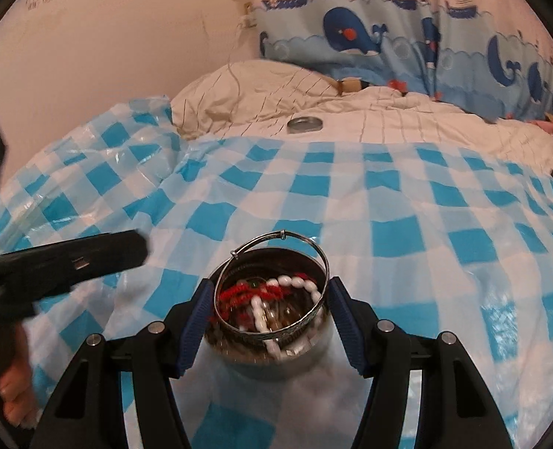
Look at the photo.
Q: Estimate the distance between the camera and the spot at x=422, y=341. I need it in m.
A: 0.069 metres
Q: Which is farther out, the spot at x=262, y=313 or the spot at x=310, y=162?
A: the spot at x=310, y=162
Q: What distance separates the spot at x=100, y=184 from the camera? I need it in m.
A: 0.324 metres
